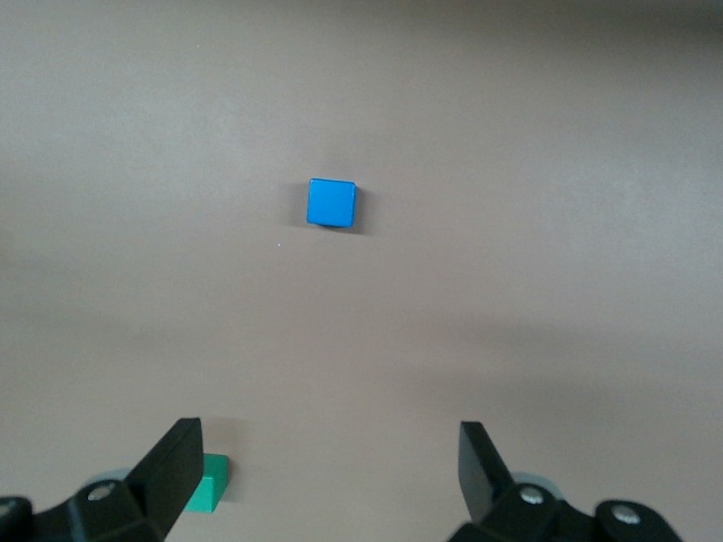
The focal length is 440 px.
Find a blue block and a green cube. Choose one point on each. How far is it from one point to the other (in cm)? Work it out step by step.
Blue block: at (332, 198), depth ≈ 47.9 cm
Green cube: at (205, 499), depth ≈ 53.1 cm
Offset across the image ≈ 39.4 cm
Depth offset = 53.1 − 47.9 = 5.2 cm
Total distance = √(offset across the image² + depth offset²) = √(39.4² + 5.2²) = 39.7 cm
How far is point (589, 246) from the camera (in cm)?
52.9
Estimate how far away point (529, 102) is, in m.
0.51
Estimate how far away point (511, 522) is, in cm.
9.5
